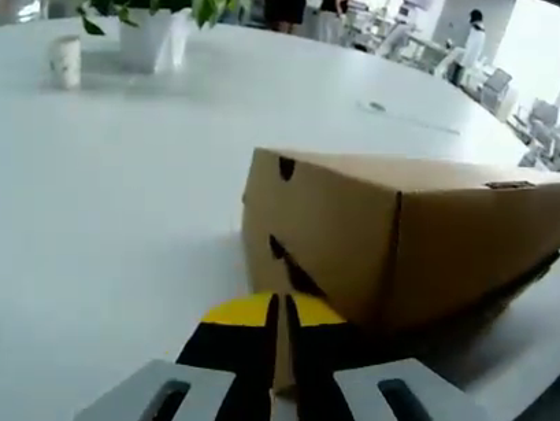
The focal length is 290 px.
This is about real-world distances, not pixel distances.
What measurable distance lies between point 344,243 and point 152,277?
0.571 ft

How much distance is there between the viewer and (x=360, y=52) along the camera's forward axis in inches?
39.27

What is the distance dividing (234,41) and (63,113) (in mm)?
560

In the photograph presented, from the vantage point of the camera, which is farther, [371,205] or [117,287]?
[117,287]

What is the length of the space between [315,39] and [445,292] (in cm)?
304.0

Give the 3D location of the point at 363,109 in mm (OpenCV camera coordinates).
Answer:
(171, -203, 548)

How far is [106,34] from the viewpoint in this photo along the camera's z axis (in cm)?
61.2

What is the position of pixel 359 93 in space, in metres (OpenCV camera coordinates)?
(0.184, -0.264, 0.611)

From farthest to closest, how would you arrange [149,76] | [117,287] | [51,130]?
1. [149,76]
2. [51,130]
3. [117,287]

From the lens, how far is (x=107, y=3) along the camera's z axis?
36.9 cm

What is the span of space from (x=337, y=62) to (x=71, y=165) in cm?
76.7

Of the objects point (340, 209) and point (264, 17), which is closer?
point (340, 209)

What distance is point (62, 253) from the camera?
0.196m

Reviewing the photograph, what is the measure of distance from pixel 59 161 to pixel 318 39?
2898mm

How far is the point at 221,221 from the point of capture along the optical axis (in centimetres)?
26.9

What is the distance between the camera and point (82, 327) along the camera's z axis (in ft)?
0.537

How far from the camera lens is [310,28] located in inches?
101.91

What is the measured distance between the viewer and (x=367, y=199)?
0.084 m

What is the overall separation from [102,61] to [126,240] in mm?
489

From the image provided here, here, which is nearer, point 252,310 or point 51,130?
point 252,310

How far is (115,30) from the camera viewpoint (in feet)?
2.156

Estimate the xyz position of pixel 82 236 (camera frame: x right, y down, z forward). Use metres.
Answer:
(-0.174, 0.030, 0.215)

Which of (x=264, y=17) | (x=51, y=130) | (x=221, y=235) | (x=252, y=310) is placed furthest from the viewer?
(x=264, y=17)
